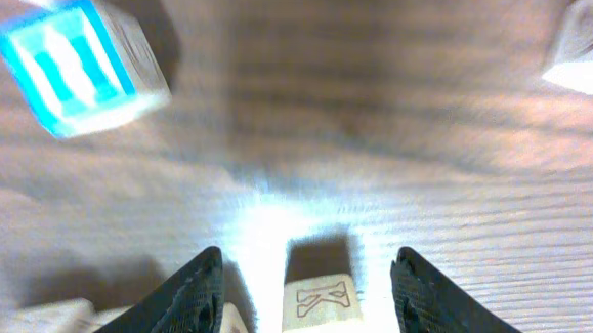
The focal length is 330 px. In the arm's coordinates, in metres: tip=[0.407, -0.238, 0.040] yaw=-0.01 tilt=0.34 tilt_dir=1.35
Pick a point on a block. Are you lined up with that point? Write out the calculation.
Block: at (320, 300)
Where the gripper would land: (295, 217)
Error right in the image ≈ 0.009 m
Error up in the image ≈ -0.029 m
Image right, in the arm's axes = (cos(yaw), sin(yaw)) = (cos(-0.01), sin(-0.01)) = (1.000, -0.010)
Image up, in the arm's axes = (-sin(yaw), cos(yaw)) = (0.010, 1.000)
Move = error right × image right + error up × image up = 0.009 × (1.000, -0.010) + (-0.029) × (0.010, 1.000) = (0.009, -0.029) m
Goal = tip + move = (0.407, -0.238) + (0.009, -0.029) = (0.416, -0.267) m
Length of the move = √(0.009² + (-0.029)²) = 0.030 m
Lined up (within 0.02 m)? 0.030 ≥ 0.02, so no
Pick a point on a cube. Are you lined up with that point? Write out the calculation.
Cube: at (588, 68)
Where the gripper would land: (295, 217)
Error right in the image ≈ 0.102 m
Error up in the image ≈ 0.060 m
Image right, in the arm's axes = (cos(yaw), sin(yaw)) = (cos(-0.01), sin(-0.01)) = (1.000, -0.010)
Image up, in the arm's axes = (-sin(yaw), cos(yaw)) = (0.010, 1.000)
Move = error right × image right + error up × image up = 0.102 × (1.000, -0.010) + 0.060 × (0.010, 1.000) = (0.103, 0.059) m
Goal = tip + move = (0.407, -0.238) + (0.103, 0.059) = (0.510, -0.179) m
Length of the move = √(0.103² + 0.059²) = 0.119 m
Lined up (within 0.02 m)? 0.119 ≥ 0.02, so no
